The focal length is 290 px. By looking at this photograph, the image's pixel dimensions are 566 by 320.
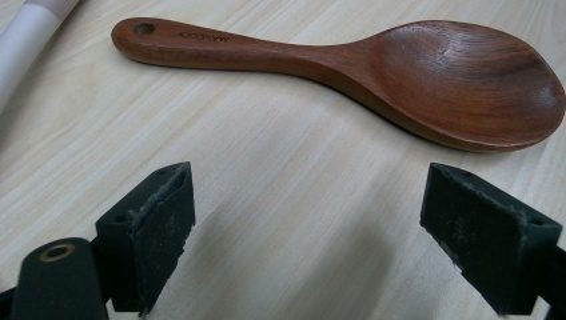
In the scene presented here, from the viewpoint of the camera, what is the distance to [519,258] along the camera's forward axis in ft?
0.204

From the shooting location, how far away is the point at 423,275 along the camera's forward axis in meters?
0.109

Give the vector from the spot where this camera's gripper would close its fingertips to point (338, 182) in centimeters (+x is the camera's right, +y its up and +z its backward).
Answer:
(1.4, -0.2, -1.0)

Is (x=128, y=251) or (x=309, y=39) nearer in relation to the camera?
(x=128, y=251)

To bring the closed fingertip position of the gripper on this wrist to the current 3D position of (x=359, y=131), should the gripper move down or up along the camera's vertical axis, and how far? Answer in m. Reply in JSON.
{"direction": "up", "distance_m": 0.021}

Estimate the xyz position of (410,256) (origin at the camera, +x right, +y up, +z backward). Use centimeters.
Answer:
(4.9, -3.7, -11.2)

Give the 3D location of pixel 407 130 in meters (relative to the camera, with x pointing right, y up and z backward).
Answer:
(0.059, 0.014, -0.137)

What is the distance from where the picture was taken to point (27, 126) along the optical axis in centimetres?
12.7

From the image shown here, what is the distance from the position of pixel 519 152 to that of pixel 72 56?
22.5 centimetres

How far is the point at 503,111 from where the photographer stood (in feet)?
0.442

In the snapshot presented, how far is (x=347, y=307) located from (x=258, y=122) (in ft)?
0.278

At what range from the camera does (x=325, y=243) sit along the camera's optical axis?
11.2 centimetres

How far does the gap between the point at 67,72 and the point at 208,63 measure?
0.231 feet

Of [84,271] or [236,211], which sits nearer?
[84,271]

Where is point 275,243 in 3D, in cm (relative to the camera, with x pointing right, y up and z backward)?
(-0.3, -3.2, -11.1)

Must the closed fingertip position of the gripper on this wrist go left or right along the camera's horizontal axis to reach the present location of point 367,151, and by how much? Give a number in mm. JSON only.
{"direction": "right", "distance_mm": 29}

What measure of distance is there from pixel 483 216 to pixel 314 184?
6.4cm

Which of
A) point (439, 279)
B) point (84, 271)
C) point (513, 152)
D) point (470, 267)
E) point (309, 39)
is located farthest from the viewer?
point (309, 39)

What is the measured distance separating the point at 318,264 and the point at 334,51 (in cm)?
9.6

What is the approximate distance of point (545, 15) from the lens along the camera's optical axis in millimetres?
182

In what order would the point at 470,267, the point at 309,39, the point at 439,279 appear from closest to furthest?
1. the point at 470,267
2. the point at 439,279
3. the point at 309,39

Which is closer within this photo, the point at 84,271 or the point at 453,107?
the point at 84,271

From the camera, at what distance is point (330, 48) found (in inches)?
5.43

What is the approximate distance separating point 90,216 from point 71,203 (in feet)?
0.034

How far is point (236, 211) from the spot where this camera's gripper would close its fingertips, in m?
0.031

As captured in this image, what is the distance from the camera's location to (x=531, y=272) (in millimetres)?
63

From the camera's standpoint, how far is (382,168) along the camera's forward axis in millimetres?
128
